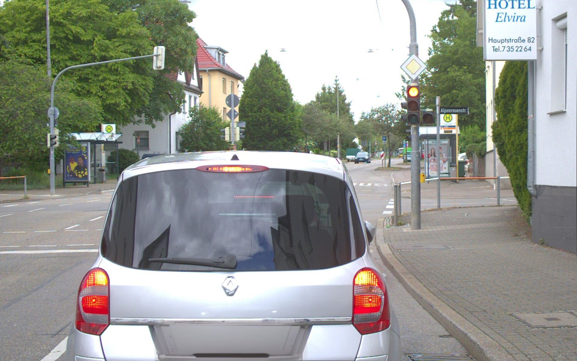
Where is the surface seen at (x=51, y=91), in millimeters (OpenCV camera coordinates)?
(-11371, -4073, 49766)

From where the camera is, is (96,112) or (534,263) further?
(96,112)

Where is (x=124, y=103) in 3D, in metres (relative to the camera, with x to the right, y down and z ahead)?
(-10.09, -4.54, 64.13)

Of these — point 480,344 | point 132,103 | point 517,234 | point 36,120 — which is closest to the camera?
point 480,344

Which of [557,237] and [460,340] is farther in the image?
[557,237]

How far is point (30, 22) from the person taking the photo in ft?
206

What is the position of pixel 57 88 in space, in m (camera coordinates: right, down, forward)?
(-11.74, -4.48, 52.87)

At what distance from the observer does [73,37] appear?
63058mm

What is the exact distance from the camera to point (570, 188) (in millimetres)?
14942

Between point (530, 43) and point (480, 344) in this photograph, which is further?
point (530, 43)

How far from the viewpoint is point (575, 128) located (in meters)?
14.9

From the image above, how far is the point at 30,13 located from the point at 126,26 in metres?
6.37

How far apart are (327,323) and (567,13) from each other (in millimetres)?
11660

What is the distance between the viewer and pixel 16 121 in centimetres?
4854

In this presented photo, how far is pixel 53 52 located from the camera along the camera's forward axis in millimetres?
61245

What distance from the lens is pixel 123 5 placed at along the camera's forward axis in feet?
218

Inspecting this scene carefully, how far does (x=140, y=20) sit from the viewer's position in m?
64.2

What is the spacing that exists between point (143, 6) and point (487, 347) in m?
67.6

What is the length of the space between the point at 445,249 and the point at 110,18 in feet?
164

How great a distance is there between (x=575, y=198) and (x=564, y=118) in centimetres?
124

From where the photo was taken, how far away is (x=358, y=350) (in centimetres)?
477

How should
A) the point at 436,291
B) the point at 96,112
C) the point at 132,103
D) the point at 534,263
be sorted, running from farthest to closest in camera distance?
the point at 132,103 → the point at 96,112 → the point at 534,263 → the point at 436,291

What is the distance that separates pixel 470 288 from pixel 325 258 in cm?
702
